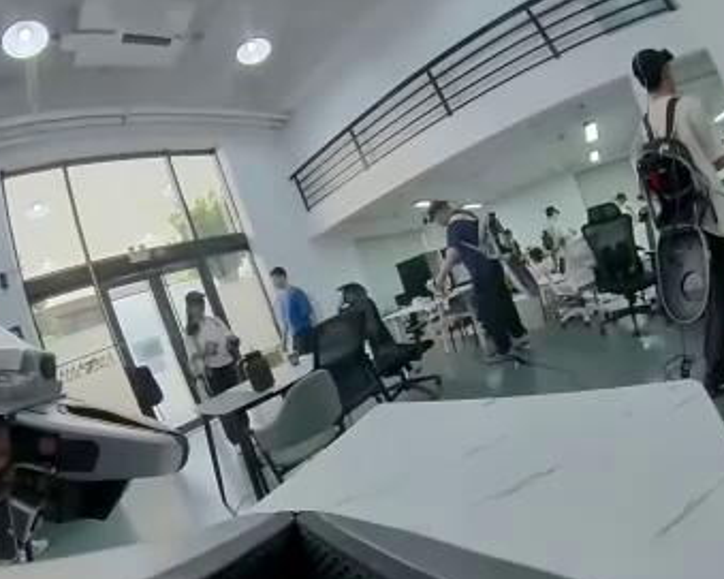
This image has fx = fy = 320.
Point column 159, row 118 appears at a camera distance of 4.32 meters.
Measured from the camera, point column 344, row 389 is 1.91 meters away.
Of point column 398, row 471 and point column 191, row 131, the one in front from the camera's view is point column 398, row 471.
